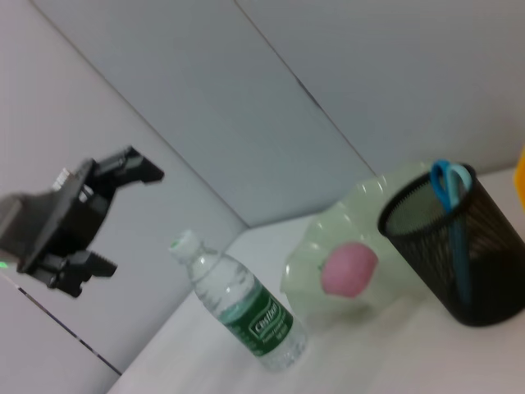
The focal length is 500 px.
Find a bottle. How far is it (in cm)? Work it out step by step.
Pixel: (247, 315)
Endpoints: (178, 239), (296, 358)
Span in pixels = √((296 − 178)² + (358 − 239)²) = 168 px
Real span ≈ 17.5 cm
Distance = focal length × real span ÷ span in pixels = 500 × 17.5 ÷ 168 = 52.1 cm
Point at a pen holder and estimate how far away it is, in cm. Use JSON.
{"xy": [459, 255], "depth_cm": 36.0}
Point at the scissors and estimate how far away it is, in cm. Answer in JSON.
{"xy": [450, 185], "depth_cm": 37.5}
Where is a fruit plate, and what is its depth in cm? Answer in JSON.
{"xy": [385, 189], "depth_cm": 59.2}
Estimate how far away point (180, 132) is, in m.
0.91
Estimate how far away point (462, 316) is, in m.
0.39
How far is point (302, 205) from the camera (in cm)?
84.6
